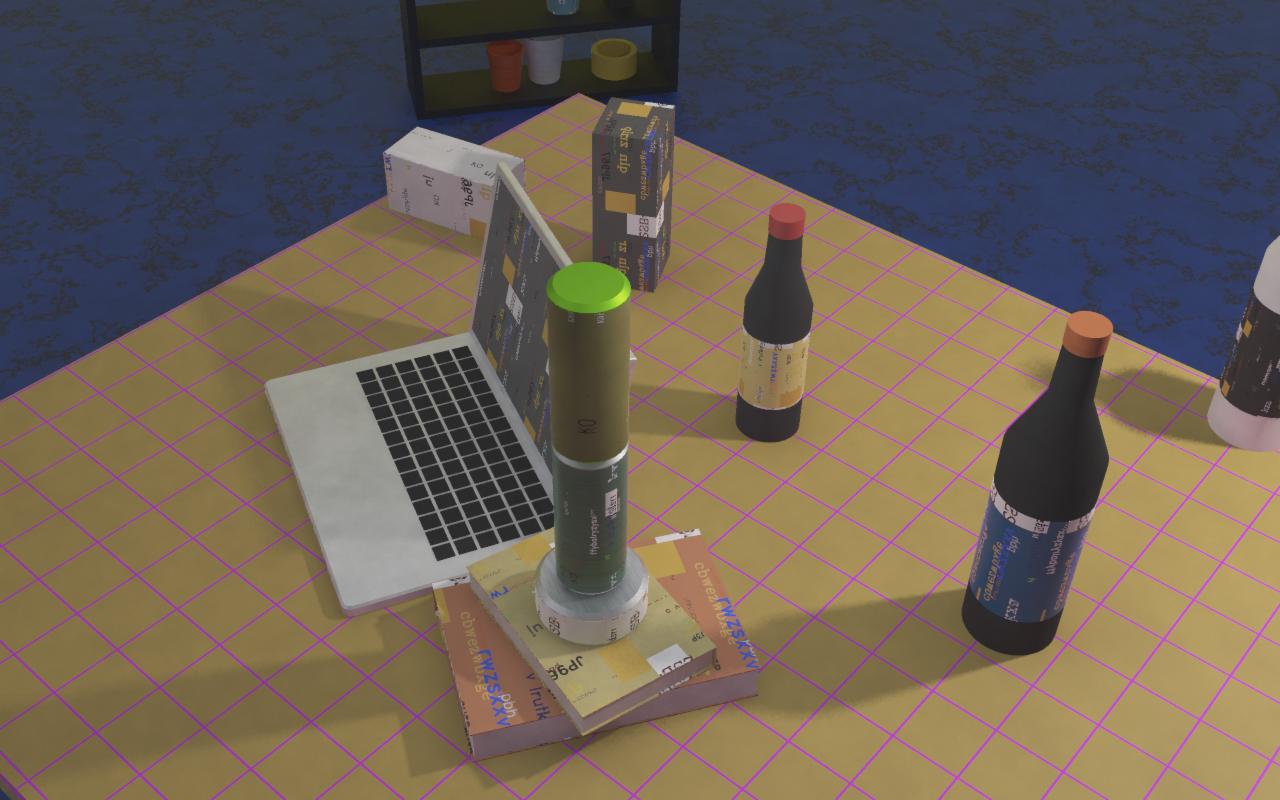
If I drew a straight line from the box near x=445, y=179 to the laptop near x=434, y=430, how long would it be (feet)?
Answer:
1.1 ft
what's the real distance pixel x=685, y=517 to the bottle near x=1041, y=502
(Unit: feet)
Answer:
1.1 ft
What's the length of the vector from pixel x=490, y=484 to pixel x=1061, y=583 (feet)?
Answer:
1.6 ft
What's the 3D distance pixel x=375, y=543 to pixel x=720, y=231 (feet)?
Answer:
1.9 ft
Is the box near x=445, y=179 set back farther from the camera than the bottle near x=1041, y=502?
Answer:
yes
